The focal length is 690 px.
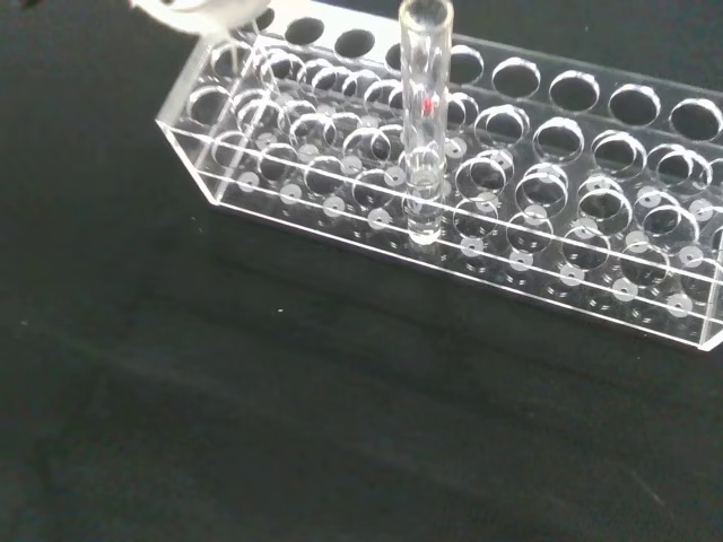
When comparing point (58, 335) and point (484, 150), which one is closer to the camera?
point (484, 150)

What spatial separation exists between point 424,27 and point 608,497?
204mm

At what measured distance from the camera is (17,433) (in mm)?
321

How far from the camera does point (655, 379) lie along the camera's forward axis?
1.000ft

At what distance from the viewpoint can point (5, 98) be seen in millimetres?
393

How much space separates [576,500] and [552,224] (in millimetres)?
117

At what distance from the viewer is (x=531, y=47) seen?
1.230ft

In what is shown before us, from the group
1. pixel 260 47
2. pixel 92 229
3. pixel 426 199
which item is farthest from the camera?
pixel 92 229

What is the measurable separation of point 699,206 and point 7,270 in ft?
1.069

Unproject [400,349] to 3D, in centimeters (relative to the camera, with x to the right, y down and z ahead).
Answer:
(1.7, 3.6, 32.0)

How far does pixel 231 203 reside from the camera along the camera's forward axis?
0.355m

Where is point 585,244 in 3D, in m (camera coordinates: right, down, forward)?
(0.094, -0.012, 0.294)

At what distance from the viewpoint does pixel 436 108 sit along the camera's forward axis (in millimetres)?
241

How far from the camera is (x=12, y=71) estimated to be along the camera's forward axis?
1.313ft

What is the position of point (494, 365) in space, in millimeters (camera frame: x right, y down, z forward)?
(59, 42, 313)

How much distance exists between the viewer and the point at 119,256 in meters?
0.350

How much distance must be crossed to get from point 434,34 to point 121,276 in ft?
0.699

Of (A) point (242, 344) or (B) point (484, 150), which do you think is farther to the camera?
(A) point (242, 344)

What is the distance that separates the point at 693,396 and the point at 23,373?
1.003 feet

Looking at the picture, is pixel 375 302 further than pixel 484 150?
Yes

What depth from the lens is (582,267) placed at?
314mm

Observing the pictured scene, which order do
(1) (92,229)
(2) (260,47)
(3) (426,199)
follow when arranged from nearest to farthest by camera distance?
(3) (426,199), (2) (260,47), (1) (92,229)

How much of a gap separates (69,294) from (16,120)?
0.115m
